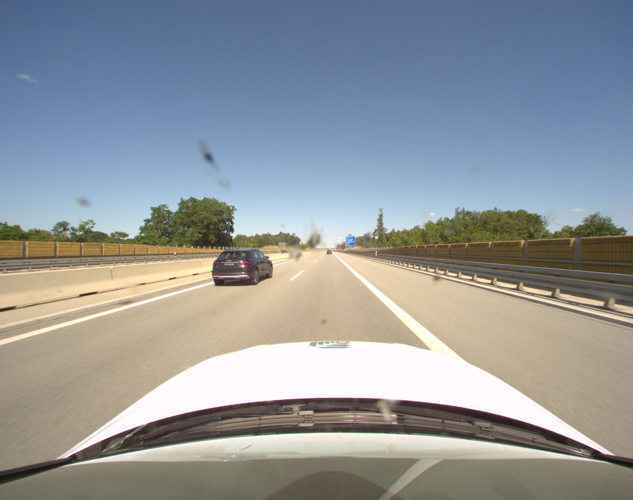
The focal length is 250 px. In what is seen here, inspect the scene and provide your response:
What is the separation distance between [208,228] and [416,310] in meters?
55.2

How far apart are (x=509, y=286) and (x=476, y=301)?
303 centimetres

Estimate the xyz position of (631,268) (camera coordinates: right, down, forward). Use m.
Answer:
(8.03, 0.47, 5.95)

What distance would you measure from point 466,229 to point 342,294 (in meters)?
65.8

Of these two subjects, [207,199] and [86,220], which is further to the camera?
[207,199]

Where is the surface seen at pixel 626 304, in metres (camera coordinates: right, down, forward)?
(7.56, 1.31, 5.71)

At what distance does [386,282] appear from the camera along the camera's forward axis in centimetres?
1101

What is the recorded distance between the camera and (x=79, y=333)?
4.88 metres

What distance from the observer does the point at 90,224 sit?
39420mm

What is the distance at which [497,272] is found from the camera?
904 cm

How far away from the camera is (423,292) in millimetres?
8301

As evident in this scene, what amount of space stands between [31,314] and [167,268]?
6.16 metres

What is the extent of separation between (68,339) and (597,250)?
12.7 meters

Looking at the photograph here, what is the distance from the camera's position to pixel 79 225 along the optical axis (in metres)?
38.1

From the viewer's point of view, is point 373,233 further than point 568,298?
Yes

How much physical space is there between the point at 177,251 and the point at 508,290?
39545 millimetres

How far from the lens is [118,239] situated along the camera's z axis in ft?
135

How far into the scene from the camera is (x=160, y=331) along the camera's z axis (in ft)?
15.8

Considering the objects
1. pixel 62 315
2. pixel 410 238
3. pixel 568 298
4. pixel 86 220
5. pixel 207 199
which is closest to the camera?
pixel 62 315

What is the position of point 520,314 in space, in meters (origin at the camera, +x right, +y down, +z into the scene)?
(4.60, 1.43, 5.38)

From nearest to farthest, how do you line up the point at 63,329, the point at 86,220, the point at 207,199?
the point at 63,329, the point at 86,220, the point at 207,199

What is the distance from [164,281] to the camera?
10.9 m

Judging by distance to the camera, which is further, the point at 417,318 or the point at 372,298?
the point at 372,298
